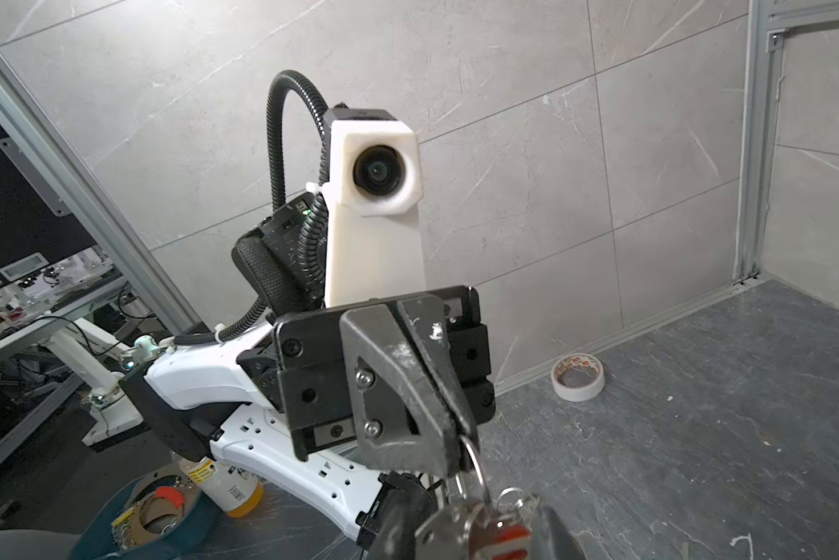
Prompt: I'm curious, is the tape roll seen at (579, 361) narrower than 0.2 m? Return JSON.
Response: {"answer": true}

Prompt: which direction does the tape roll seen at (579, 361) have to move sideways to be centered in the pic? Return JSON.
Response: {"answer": "left"}

